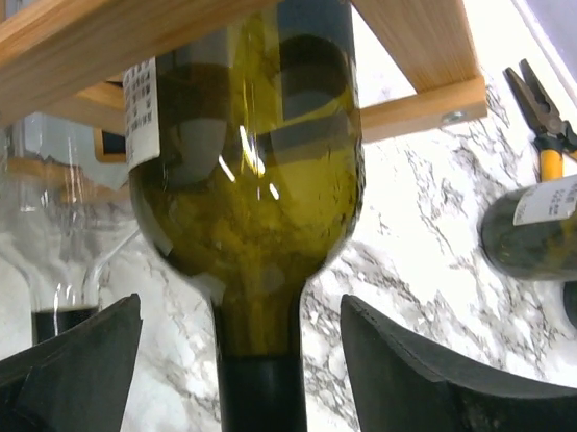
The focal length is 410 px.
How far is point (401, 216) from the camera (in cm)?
31.3
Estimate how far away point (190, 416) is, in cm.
27.1
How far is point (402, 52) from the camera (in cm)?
11.0
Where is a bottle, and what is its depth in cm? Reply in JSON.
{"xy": [533, 229], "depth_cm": 27.5}
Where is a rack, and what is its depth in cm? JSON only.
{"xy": [45, 61], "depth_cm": 8.7}
